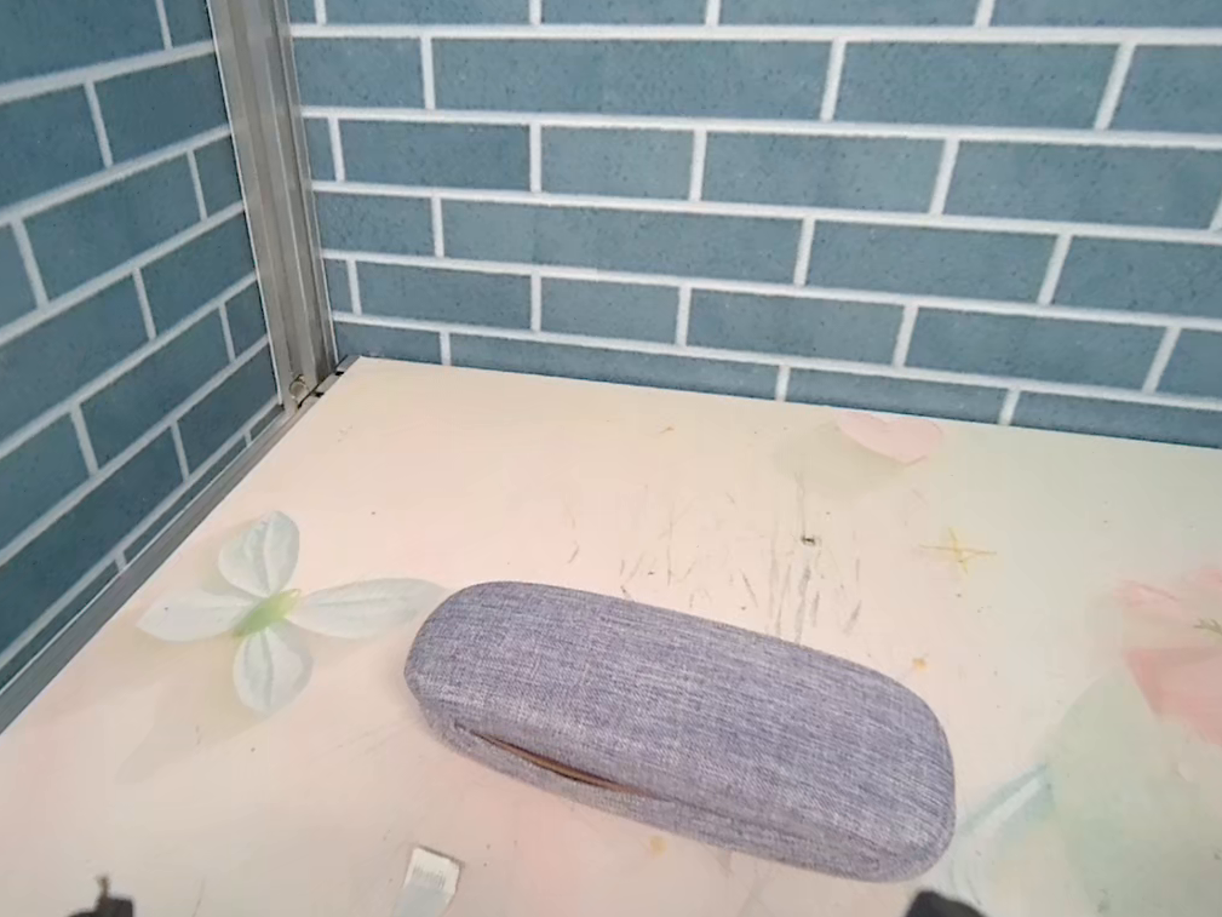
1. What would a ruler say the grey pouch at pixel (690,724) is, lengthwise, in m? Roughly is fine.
Around 0.16 m, longest side.
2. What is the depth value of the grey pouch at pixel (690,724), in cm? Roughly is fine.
I'd say 23 cm.
